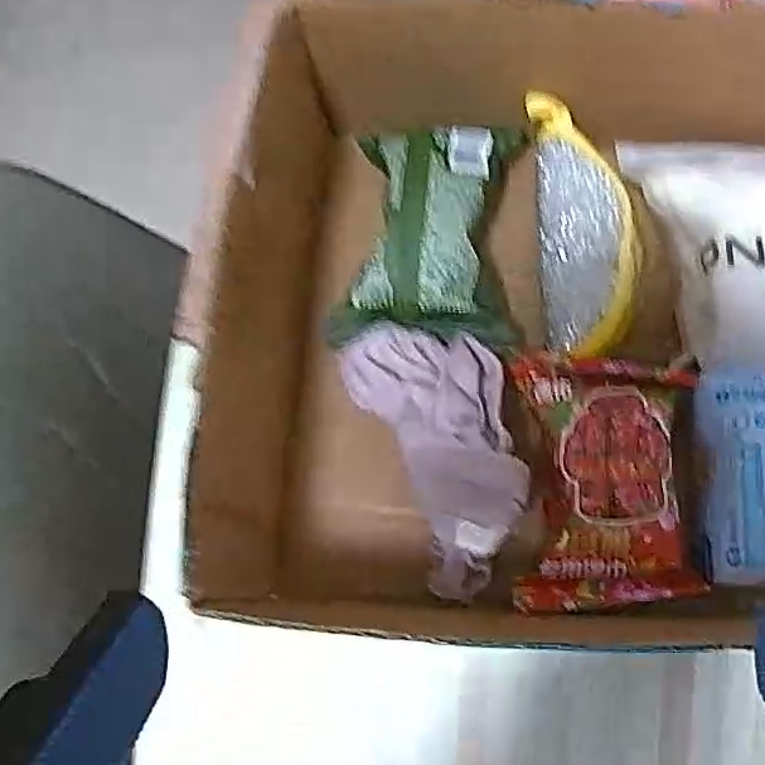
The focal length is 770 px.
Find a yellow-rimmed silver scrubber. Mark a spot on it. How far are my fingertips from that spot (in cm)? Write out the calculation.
Where the fingertips would meet: at (458, 576), depth ≈ 13.1 cm
Yellow-rimmed silver scrubber: at (579, 246), depth ≈ 35.3 cm
Forward = object depth - fingertip depth = 35.3 - 13.1 = 22.2 cm
Right of the fingertips ≈ 5.6 cm
Down from the fingertips ≈ -9.5 cm
Straight-line distance = √(forward² + right² + down²) = √(22.2² + 5.6² + (-9.5)²) = 24.8 cm
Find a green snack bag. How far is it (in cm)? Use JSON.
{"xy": [427, 240], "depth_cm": 33.8}
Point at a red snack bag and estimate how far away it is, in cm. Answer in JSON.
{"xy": [610, 485], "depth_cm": 31.9}
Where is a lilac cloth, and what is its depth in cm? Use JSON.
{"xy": [453, 435], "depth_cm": 31.6}
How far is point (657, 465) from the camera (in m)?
0.323
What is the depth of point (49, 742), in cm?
7.3
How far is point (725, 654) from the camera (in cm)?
33.8
